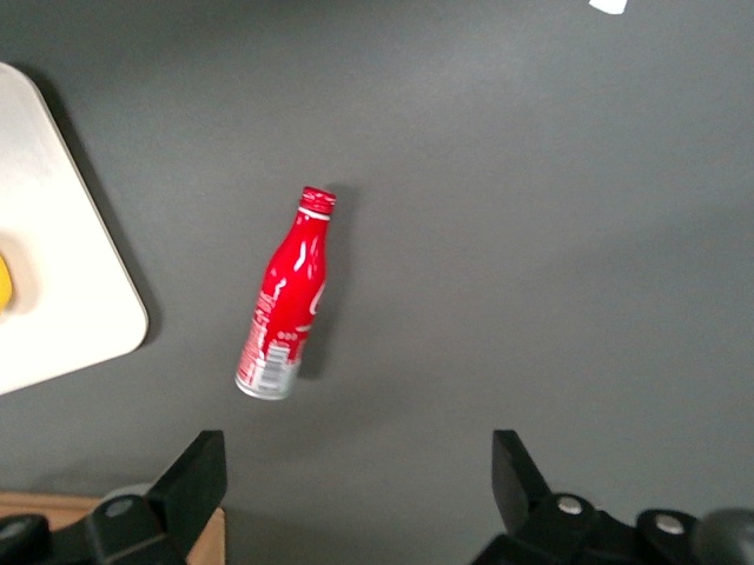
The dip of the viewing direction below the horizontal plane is 77 deg.
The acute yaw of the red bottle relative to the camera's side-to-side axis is 71 deg.
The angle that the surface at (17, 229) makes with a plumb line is 90 deg.
